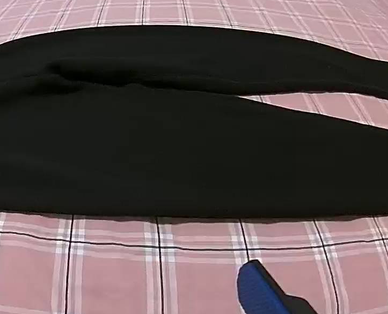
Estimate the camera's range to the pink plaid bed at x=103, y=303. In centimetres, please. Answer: It's roughly 24.3 cm from the lens.
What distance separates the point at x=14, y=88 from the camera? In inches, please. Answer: It's about 14.9 in away.
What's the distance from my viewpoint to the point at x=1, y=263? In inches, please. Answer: About 9.7 in from the camera.
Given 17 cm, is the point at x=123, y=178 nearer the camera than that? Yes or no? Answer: no
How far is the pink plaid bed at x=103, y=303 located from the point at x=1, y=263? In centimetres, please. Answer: They're about 10.2 cm apart.
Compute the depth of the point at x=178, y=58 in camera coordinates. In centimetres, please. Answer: The depth is 46.4 cm.
